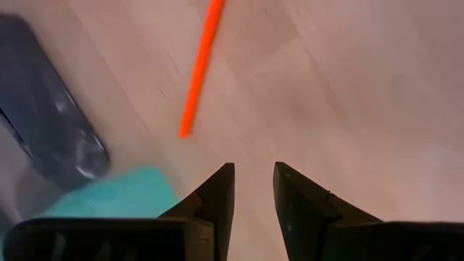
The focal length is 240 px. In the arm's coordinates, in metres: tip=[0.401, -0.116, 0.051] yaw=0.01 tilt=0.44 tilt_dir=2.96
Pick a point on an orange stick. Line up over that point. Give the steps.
Orange stick: at (208, 32)
Going straight down, the gripper lands at: (283, 141)
Offset right in the image ≈ -0.050 m
Offset up in the image ≈ 0.070 m
Image right, in the arm's axes = (cos(yaw), sin(yaw)) = (cos(0.01), sin(0.01)) = (1.000, 0.010)
Image up, in the arm's axes = (-sin(yaw), cos(yaw)) = (-0.010, 1.000)
Move = offset right × image right + offset up × image up = -0.050 × (1.000, 0.010) + 0.070 × (-0.010, 1.000) = (-0.051, 0.070) m
New position = tip + move = (0.401, -0.116) + (-0.051, 0.070) = (0.350, -0.046) m
Distance to move = √((-0.051)² + 0.070²) = 0.087 m
Already lined up (within 0.02 m)? 0.087 ≥ 0.02, so no
